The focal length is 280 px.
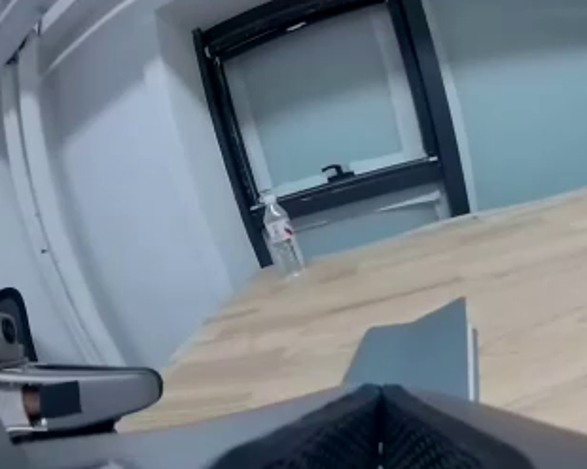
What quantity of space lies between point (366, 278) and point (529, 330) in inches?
14.53

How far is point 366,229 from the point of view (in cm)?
127.6

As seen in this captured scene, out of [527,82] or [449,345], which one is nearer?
[449,345]

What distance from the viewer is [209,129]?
1.25 metres

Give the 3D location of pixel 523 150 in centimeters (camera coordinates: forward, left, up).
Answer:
(96.5, -98.6, 39.7)

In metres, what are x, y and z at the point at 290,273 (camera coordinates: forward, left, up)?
(0.813, 0.010, -0.108)

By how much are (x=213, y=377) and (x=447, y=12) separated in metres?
1.50

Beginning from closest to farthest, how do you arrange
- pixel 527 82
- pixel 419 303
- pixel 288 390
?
pixel 288 390
pixel 419 303
pixel 527 82

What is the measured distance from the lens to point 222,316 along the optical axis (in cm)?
70.6

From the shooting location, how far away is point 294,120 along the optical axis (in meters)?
1.27

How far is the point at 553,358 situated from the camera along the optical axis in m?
0.20

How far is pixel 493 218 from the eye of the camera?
671mm

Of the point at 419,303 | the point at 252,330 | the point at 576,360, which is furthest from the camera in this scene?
the point at 252,330

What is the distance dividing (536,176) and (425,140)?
22.07 inches

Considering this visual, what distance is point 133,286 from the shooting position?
132.4cm

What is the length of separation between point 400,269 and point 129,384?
53.4cm

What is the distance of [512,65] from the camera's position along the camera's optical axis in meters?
0.90

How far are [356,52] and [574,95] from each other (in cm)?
103.3

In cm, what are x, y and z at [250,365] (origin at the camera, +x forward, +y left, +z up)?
(44.0, 7.4, -20.5)

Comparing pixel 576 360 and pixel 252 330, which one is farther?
pixel 252 330

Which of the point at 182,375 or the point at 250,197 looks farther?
the point at 250,197

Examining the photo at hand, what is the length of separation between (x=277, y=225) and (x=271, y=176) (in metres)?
0.64

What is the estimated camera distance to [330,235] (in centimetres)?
133.5
